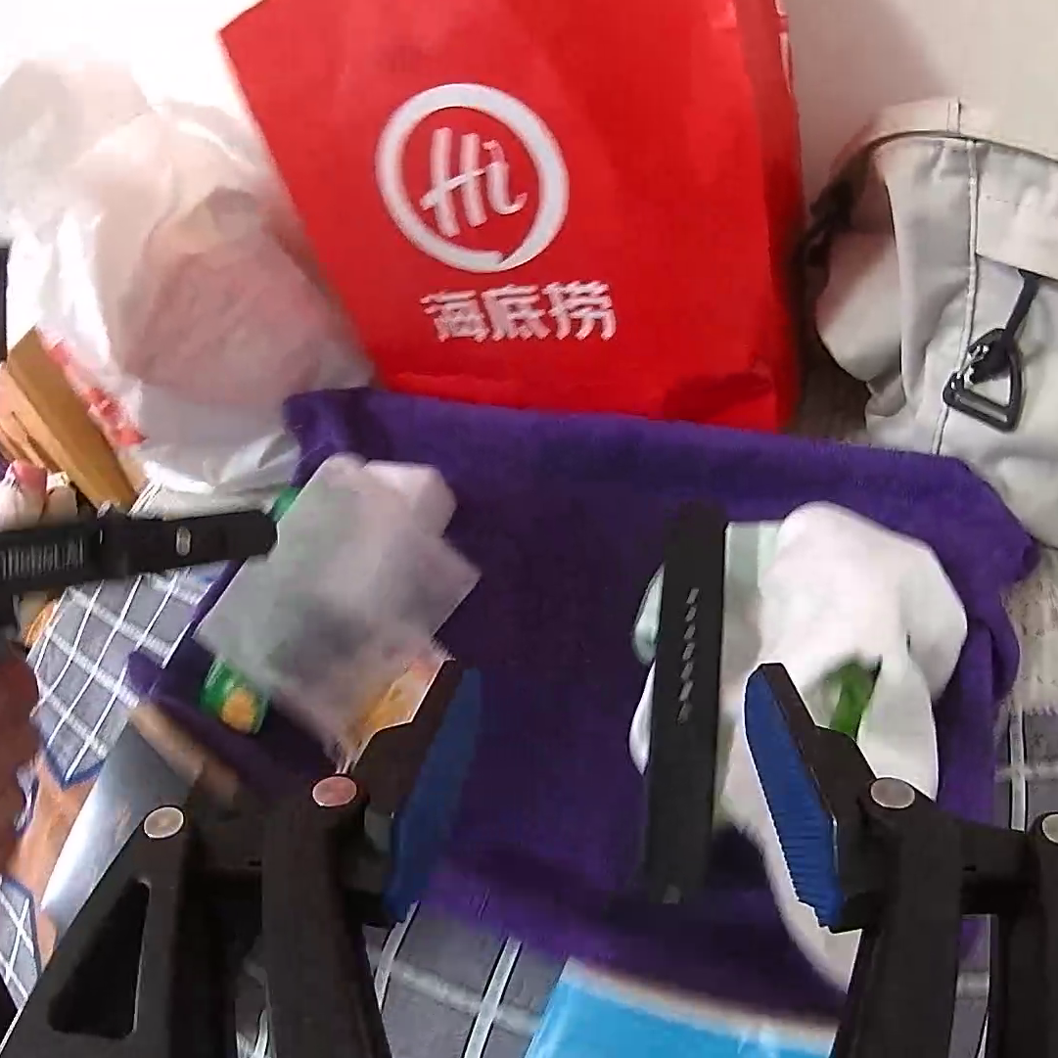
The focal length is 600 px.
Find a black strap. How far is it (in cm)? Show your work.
Pixel: (686, 697)
Endpoints: (648, 702), (719, 707)
Apparent size = √((719 - 648)² + (707 - 702)²) = 71 px
Real size ≈ 2.1 cm
Depth = focal length · real size / apparent size = 600 · 2.1 / 71 = 17.7 cm
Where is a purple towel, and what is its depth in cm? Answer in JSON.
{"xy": [601, 521], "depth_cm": 27.7}
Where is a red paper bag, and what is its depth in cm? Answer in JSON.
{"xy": [563, 178], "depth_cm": 19.5}
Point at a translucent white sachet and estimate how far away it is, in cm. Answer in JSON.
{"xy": [348, 577], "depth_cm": 24.6}
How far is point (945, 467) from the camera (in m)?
0.22
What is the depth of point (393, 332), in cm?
29.0
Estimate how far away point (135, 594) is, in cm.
31.9
